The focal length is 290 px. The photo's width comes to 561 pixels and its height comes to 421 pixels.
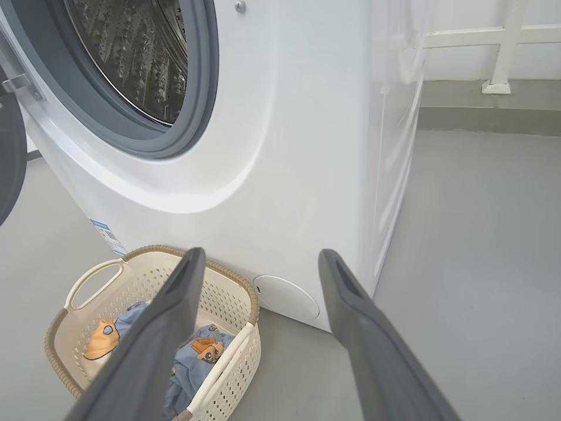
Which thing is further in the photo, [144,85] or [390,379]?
[144,85]

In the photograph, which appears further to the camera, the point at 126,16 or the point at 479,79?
the point at 479,79

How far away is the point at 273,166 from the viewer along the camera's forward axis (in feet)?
0.941

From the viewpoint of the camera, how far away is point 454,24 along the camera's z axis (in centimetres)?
95.3

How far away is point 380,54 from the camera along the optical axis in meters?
0.220

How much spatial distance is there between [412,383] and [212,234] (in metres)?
0.371

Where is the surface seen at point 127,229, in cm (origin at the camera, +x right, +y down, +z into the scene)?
(-30.5, 3.7, 54.2)

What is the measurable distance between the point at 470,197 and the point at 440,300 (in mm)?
309

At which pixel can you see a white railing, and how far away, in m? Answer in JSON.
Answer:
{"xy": [504, 49], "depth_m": 0.885}

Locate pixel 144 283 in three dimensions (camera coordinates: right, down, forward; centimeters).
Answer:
(-25.6, 13.6, 50.7)

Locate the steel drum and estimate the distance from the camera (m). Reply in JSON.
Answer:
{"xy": [137, 52], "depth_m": 0.608}

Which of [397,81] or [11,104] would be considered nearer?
[397,81]

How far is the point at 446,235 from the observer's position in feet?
1.999

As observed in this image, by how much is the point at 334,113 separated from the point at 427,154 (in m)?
0.732

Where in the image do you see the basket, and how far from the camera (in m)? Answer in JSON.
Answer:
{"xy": [225, 300], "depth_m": 0.467}

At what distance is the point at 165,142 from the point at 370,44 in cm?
26.1

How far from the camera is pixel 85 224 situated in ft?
2.773

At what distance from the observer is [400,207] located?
689 millimetres

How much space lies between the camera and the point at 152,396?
55 millimetres

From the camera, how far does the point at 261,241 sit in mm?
371
